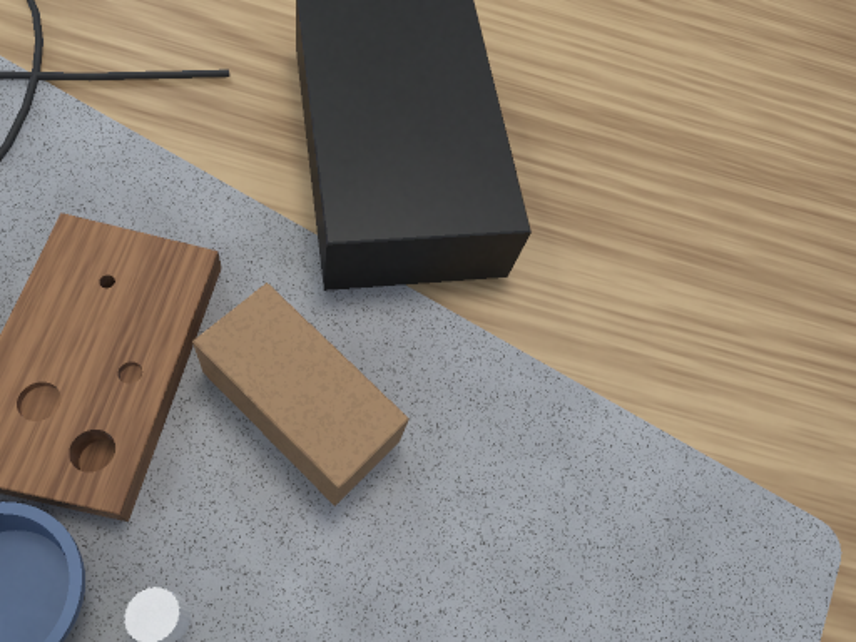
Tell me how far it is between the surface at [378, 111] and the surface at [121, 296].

149 millimetres

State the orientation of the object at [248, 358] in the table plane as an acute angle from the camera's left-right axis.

43 degrees

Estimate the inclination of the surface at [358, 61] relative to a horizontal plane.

0 degrees

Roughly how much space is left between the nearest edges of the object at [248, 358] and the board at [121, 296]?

9 millimetres

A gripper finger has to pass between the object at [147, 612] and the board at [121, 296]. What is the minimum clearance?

33 millimetres

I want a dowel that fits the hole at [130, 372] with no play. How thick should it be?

10 millimetres

